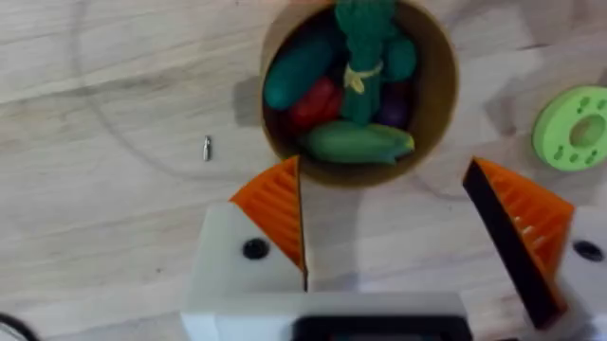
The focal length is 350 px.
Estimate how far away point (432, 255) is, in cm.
39.7
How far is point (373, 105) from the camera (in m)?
0.262
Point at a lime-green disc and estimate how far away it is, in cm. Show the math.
Position in the image: (570, 132)
Edges: (570, 90), (570, 170)
Size in pixels = 170 − 90 = 80 px
Physical size ≈ 8.2 cm
Depth = focal length × physical size / size in pixels = 350 × 8.2 / 80 = 35.9 cm
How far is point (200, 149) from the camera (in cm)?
33.7
